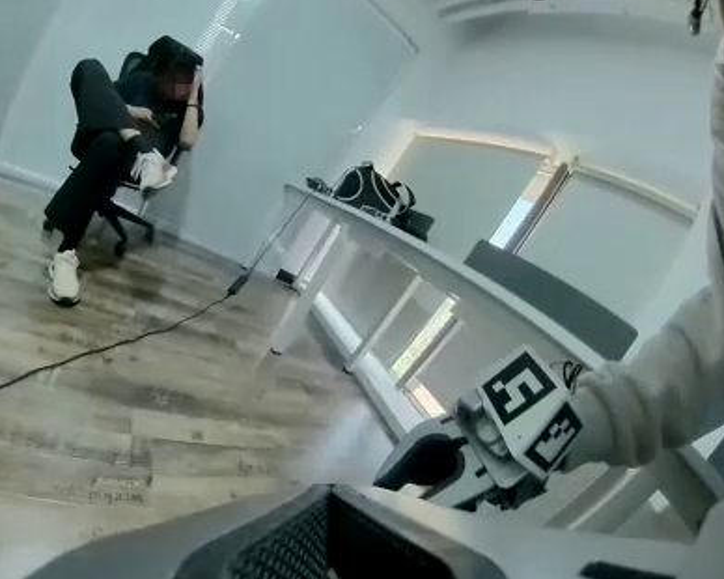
> Nearer to camera: the long desk at (476, 303), or the spot at (209, 105)? Reply in plain English.
The long desk at (476, 303) is nearer.
> Is the distance from the camera to the spot at (480, 353) smaller than the distance from the camera to the spot at (515, 432)? Yes or no?
no
> What's the camera's distance to the spot at (327, 178)? In cm, please. Reply in plain English.
234.9 cm, roughly.
